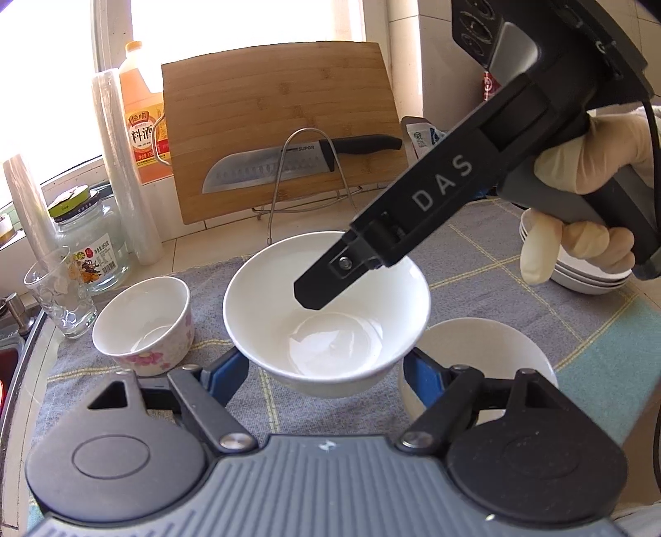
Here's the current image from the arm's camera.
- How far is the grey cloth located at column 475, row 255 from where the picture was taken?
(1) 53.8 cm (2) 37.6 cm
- (2) 37.6 cm
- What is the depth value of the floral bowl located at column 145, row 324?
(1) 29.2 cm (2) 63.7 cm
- (1) 29.2 cm
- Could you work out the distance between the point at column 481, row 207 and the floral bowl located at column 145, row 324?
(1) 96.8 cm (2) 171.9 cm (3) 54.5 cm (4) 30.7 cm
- (3) 54.5 cm
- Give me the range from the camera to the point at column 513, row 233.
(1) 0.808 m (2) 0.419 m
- (2) 0.419 m
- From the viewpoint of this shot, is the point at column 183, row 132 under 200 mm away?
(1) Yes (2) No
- (2) No
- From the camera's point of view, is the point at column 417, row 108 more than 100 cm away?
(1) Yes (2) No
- (2) No
